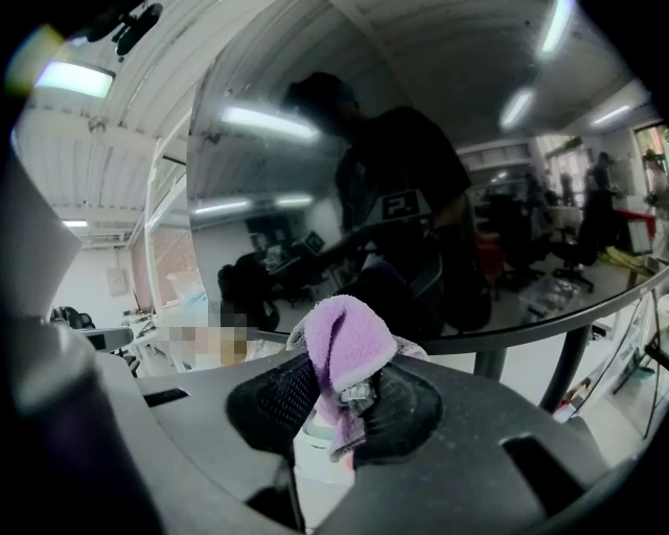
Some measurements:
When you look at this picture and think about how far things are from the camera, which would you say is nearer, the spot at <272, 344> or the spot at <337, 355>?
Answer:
The spot at <337, 355>.
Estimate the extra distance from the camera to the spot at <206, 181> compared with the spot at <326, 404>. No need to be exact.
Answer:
10 cm.
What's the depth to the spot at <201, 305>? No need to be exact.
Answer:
36 cm.
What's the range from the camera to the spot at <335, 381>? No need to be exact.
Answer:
8 cm.
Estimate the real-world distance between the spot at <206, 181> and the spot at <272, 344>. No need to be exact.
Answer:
41 cm.
